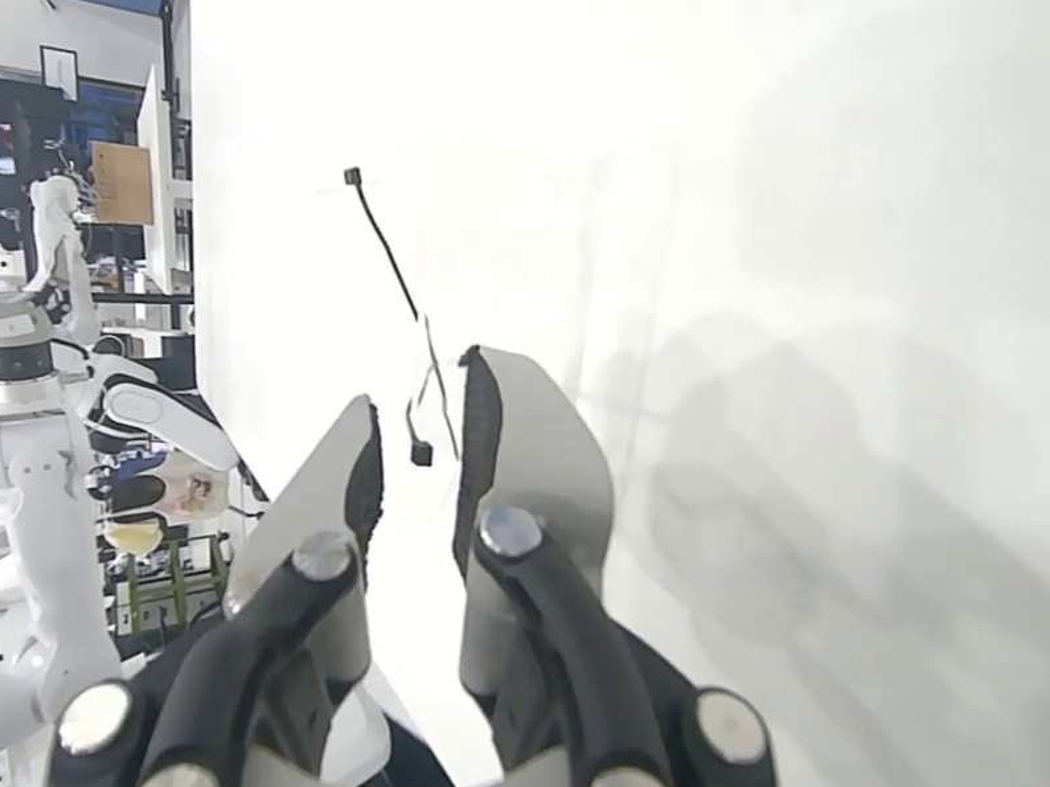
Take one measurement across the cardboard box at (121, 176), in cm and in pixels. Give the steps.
Actual size: about 22.8 cm
Endpoints: (120, 144), (124, 222)
Size in pixels = sqrt((124 - 120)^2 + (222 - 144)^2) = 78 px
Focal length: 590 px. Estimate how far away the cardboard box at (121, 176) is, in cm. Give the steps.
Distance from the camera = focal length * actual size / size in pixels = 590 * 22.8 / 78 = 172.5 cm
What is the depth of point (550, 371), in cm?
16.2
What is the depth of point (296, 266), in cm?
39.6
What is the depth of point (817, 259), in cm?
9.7
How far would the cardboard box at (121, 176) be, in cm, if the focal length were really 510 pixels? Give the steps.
Distance from the camera = focal length * actual size / size in pixels = 510 * 22.8 / 78 = 149.1 cm
